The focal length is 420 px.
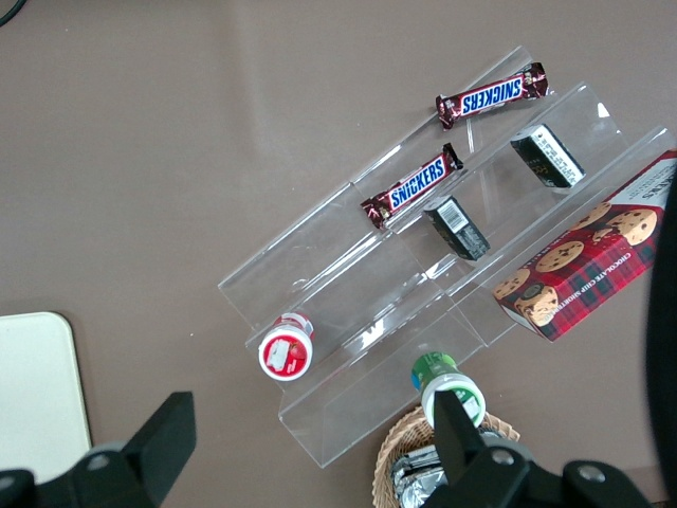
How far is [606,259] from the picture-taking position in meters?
0.353

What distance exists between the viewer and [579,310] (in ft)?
1.147

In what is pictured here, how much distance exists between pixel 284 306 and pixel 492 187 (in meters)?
0.333

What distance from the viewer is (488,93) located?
52.3 centimetres

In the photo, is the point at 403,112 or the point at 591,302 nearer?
the point at 591,302

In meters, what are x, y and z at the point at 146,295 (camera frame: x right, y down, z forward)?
(-0.275, 0.062, 0.584)

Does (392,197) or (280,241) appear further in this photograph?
(280,241)

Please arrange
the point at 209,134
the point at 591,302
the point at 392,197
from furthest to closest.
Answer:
the point at 209,134 > the point at 392,197 > the point at 591,302

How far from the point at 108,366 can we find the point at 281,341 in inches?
12.79

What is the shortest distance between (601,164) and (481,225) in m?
0.156

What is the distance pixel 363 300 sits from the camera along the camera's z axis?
59.1 centimetres

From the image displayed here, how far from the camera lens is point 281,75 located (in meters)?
0.561

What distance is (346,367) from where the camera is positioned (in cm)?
50.2

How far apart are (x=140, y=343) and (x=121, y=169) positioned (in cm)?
24.0

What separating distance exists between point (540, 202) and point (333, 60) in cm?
33.7

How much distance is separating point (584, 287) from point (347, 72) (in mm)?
394

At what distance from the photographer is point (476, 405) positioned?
14.23 inches

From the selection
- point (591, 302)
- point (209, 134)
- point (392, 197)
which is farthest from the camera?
point (209, 134)

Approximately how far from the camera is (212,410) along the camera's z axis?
0.601 metres

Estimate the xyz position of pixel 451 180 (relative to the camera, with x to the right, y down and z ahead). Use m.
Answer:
(0.129, -0.086, 0.512)

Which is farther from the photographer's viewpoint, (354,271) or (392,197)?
(354,271)

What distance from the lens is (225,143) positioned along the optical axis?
56.8 cm

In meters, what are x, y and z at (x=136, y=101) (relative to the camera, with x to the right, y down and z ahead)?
(-0.275, -0.198, 0.559)
